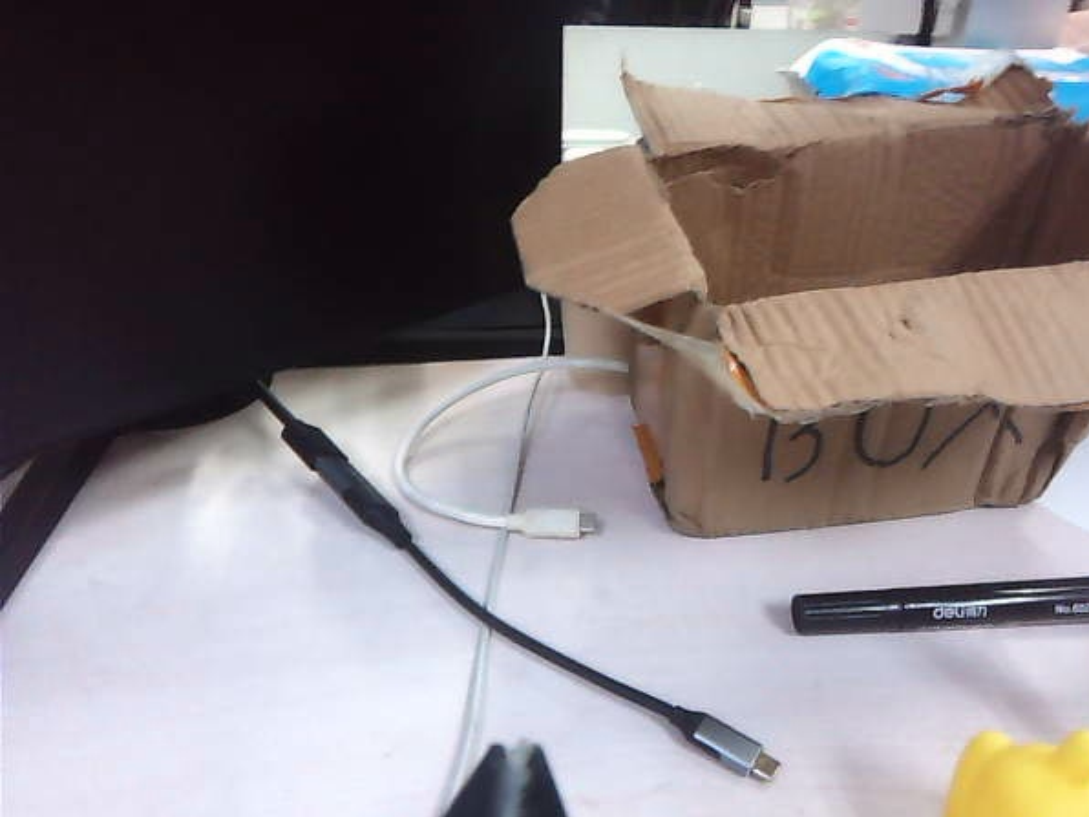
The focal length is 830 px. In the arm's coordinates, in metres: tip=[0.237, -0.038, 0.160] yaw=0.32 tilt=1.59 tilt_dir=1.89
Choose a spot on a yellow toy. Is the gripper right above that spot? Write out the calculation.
Yellow toy: pixel (1033, 812)
Spot straight below the gripper: below the image
Offset right in the image: about 0.120 m
Offset up in the image: about 0.075 m
Image right, in the arm's axes = (cos(yaw), sin(yaw)) = (cos(0.32), sin(0.32)) = (0.949, 0.315)
Image up, in the arm's axes = (-sin(yaw), cos(yaw)) = (-0.315, 0.949)
Move = offset right * image right + offset up * image up = 0.120 * (0.949, 0.315) + 0.075 * (-0.315, 0.949) = (0.090, 0.109) m
Goal = tip + move = (0.237, -0.038) + (0.090, 0.109) = (0.327, 0.071) m
Length of the move = sqrt(0.090^2 + 0.109^2) = 0.141 m
Lined up (within 0.02 m)? 0.141 >= 0.02, so no
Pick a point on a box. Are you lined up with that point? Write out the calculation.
Box: pixel (887, 300)
Spot straight below the gripper: below the image
Offset right in the image: about 0.100 m
Offset up in the image: about 0.194 m
Image right, in the arm's axes = (cos(yaw), sin(yaw)) = (cos(0.32), sin(0.32)) = (0.949, 0.315)
Image up, in the arm's axes = (-sin(yaw), cos(yaw)) = (-0.315, 0.949)
Move = offset right * image right + offset up * image up = 0.100 * (0.949, 0.315) + 0.194 * (-0.315, 0.949) = (0.034, 0.216) m
Goal = tip + move = (0.237, -0.038) + (0.034, 0.216) = (0.271, 0.178) m
Length of the move = sqrt(0.034^2 + 0.216^2) = 0.219 m
Lined up (within 0.02 m)? 0.219 >= 0.02, so no
